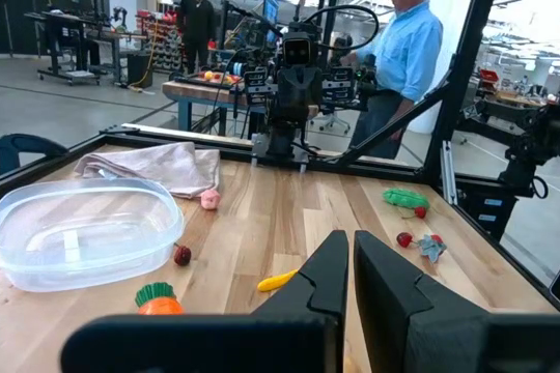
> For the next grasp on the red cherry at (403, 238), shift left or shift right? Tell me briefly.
To center on the red cherry at (403, 238), the arm must translate right.
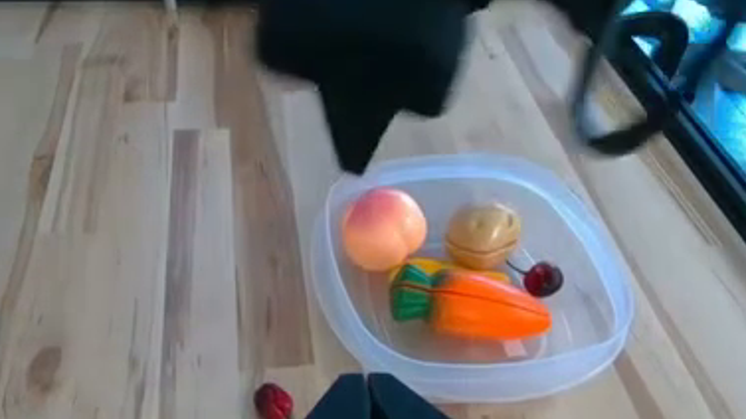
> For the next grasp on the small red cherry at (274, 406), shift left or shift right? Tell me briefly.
To center on the small red cherry at (274, 406), the arm must translate left.
